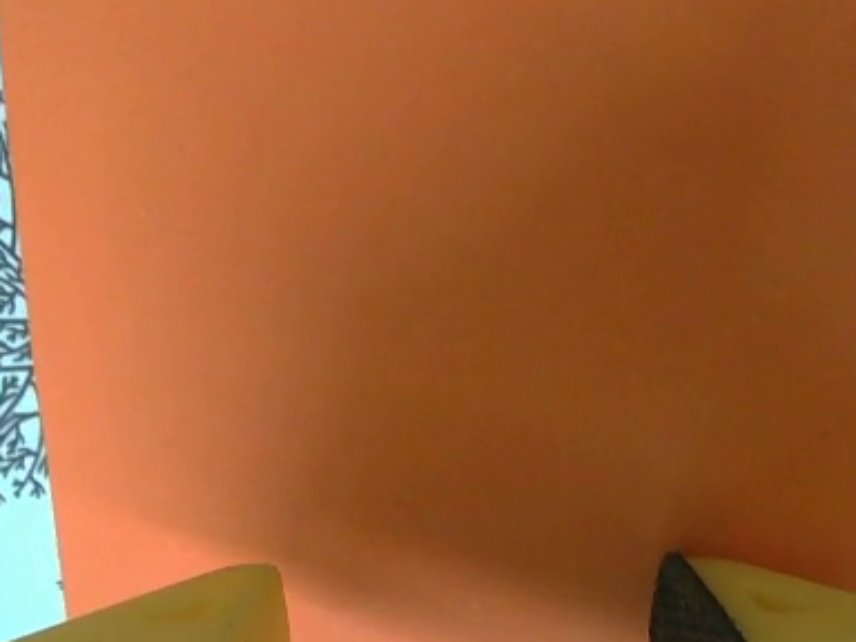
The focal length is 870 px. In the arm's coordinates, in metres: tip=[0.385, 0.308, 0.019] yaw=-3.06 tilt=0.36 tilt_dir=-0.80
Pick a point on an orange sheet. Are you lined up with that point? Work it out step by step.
Orange sheet: pixel (458, 70)
Where the gripper would land: (488, 579)
Offset right in the picture: about -0.001 m
Offset up in the picture: about 0.055 m
Picture right, in the arm's axes = (cos(yaw), sin(yaw)) = (cos(-3.06), sin(-3.06)) = (-0.997, -0.082)
Picture up, in the arm's axes = (-sin(yaw), cos(yaw)) = (0.082, -0.997)
Move = offset right * picture right + offset up * picture up = -0.001 * (-0.997, -0.082) + 0.055 * (0.082, -0.997) = (0.006, -0.055) m
New position = tip + move = (0.385, 0.308) + (0.006, -0.055) = (0.391, 0.253) m
Length of the move = sqrt(0.006^2 + (-0.055)^2) = 0.055 m
Lined up (within 0.02 m)? 0.055 >= 0.02, so no
